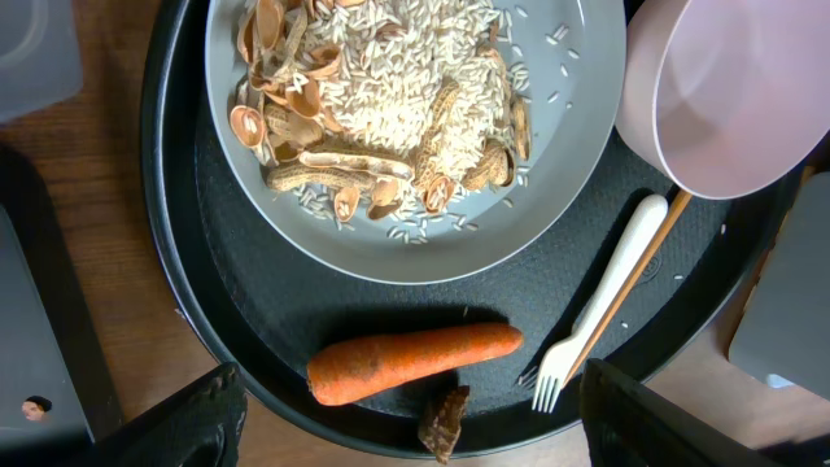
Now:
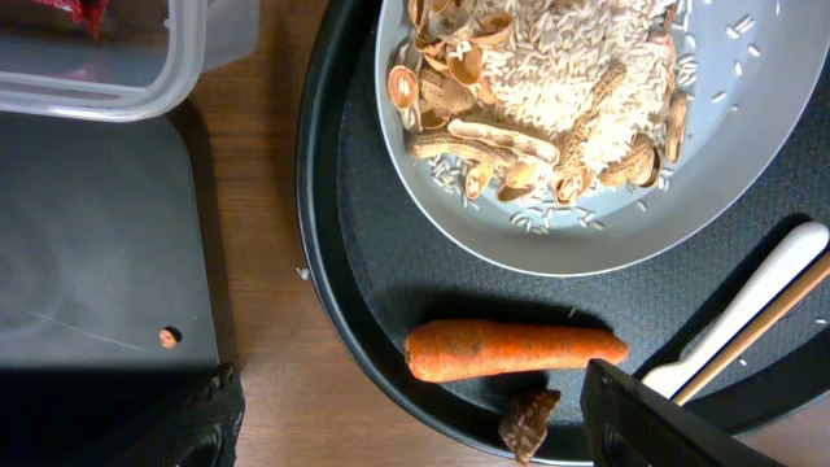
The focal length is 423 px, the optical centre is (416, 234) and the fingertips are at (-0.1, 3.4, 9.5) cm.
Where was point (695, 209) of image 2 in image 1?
[555, 197]
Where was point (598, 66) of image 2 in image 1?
[432, 85]
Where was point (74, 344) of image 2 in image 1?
out of view
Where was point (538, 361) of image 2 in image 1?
[438, 364]
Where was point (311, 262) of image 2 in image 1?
[186, 307]
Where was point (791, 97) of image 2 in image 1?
[609, 92]
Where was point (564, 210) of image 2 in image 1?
[437, 218]
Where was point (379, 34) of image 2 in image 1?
[208, 76]
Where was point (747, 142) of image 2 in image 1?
[583, 134]
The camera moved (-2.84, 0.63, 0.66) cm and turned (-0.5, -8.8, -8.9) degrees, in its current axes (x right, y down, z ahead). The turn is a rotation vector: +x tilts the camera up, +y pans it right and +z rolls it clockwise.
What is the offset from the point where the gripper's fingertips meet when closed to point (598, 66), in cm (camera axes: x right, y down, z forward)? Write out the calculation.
In image 1: (432, 85)
Lens distortion: small
With the camera's turn undone = (432, 85) rotated by (0.5, 8.8, 8.9) degrees = (522, 87)
Shift in x = 522 - 598 = -76 px
Pixels from centre = 522 - 416 = 106 px
Depth = (focal length * move right - pixels from centre * move ahead) / shift = (423 * (-2.84) - 106 * 0.66) / (-76) = (-1201.32 - 69.96) / (-76) = -1271.28 / (-76) = 16.7 cm
Right of the camera = (x - centre x) * depth / focal length = (598 - 416) * 16.7 / 423 = 7.2 cm
Down from the camera = (y - centre y) * depth / focal length = (66 - 234) * 16.7 / 423 = -6.6 cm
Offset = (right, down, depth) - fingertips = (7.2, -6.6, 16.7) - (-0.1, 3.4, 9.5) = (7.3, -10.0, 7.2) cm
Between the fingers? no
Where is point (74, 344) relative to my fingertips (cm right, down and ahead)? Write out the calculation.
In image 1: out of view, so can't triangulate
Depth ~ 22.6 cm
Right of the camera ~ -18.5 cm
Down from the camera ~ 6.0 cm
Offset = (right, down, depth) - fingertips = (-18.5, 6.0, 22.6) - (-0.1, 3.4, 9.5) = (-18.4, 2.6, 13.1) cm
Between the fingers? no
